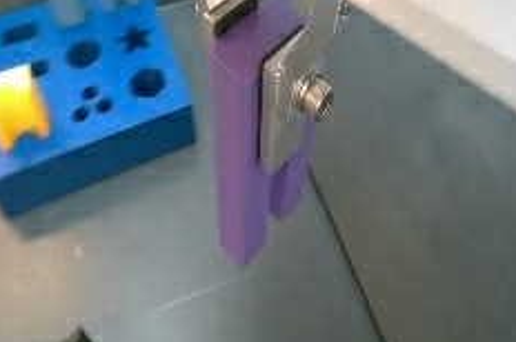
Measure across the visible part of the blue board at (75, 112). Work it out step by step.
Physical size: about 23.1 cm
Edges: (35, 6), (100, 179)
Apparent size = sqrt((100 - 35)^2 + (179 - 6)^2) = 185 px
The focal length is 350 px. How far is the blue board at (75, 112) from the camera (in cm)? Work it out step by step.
Depth = focal length * physical size / apparent size = 350 * 23.1 / 185 = 43.7 cm
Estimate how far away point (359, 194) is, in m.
0.36
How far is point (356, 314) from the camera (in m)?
0.34
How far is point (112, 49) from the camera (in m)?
0.44
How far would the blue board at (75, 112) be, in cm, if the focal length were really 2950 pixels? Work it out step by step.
Depth = focal length * physical size / apparent size = 2950 * 23.1 / 185 = 368.4 cm
